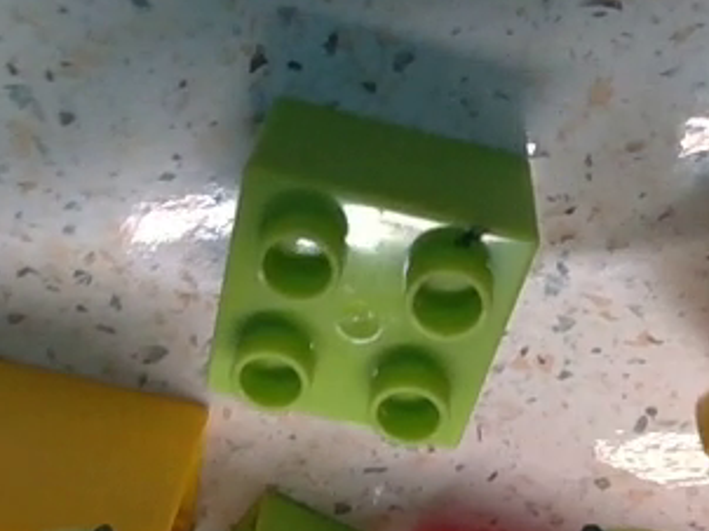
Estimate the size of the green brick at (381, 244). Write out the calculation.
Physical size ≈ 3.5 cm
Opposite edges: (340, 420), (409, 129)
Size in pixels = √((409 - 340)² + (420 - 129)²) = 299 px
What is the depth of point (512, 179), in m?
0.104
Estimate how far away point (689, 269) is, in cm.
11.6
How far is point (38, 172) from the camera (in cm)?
12.0
